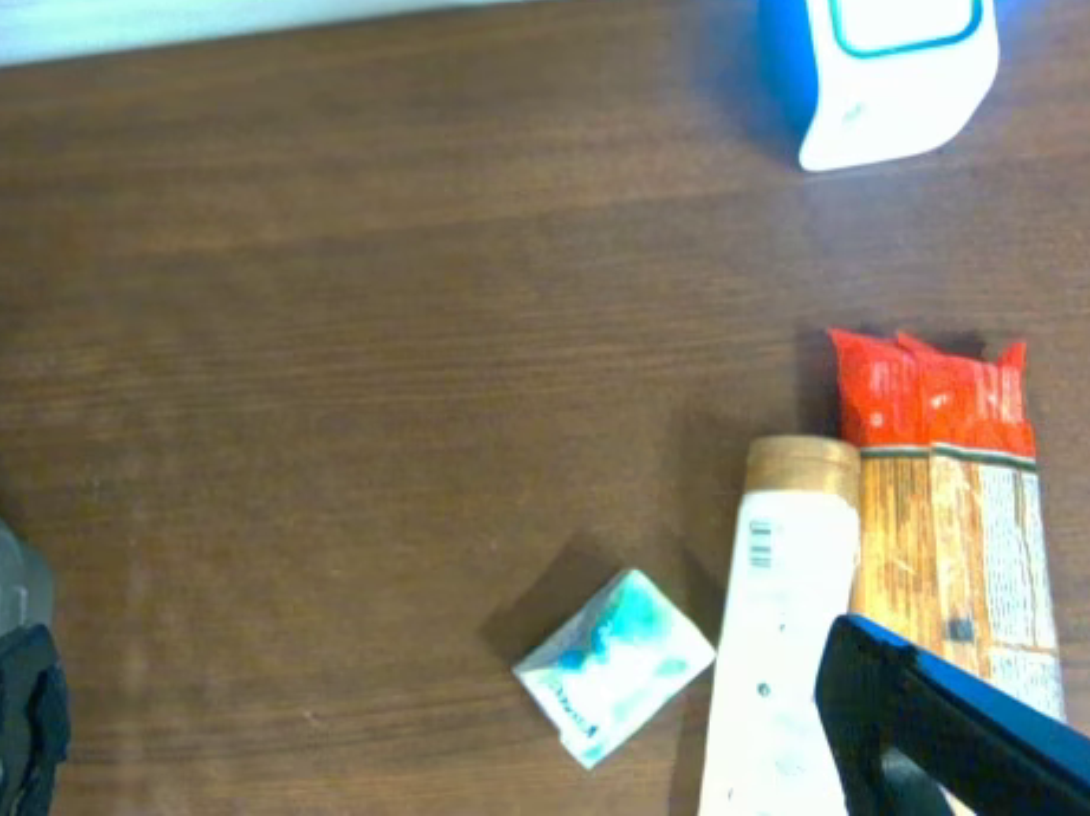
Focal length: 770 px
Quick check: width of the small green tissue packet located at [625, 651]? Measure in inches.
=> The small green tissue packet located at [625, 651] is approximately 2.1 inches in width.
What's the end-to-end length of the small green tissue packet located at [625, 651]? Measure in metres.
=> Based on the photo, the length of the small green tissue packet located at [625, 651] is estimated at 0.074 metres.
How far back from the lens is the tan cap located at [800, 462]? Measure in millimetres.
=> From the lens, the tan cap located at [800, 462] is about 344 millimetres away.
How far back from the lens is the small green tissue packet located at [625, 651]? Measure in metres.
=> The camera sees the small green tissue packet located at [625, 651] at a depth of 0.335 metres.
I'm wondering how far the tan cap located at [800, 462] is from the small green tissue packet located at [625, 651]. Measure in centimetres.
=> distance from the small green tissue packet located at [625, 651] to the tan cap located at [800, 462] is roughly 11.5 centimetres
